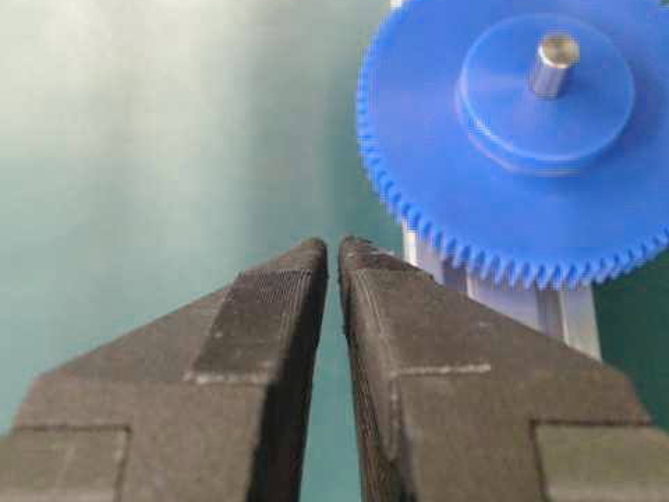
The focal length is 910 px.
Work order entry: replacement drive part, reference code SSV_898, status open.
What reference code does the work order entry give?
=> The work order entry gives the reference code SSV_898.
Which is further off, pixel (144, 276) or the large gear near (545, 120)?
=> Pixel (144, 276)
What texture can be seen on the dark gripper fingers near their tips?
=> The dark gripper fingers have fine parallel ridges near their tips.
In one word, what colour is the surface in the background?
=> Teal
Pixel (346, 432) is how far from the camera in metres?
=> ~0.302 metres
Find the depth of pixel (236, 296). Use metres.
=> ~0.120 metres
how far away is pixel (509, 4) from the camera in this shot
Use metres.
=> ~0.305 metres
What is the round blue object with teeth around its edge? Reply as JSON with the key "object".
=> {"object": "gear"}
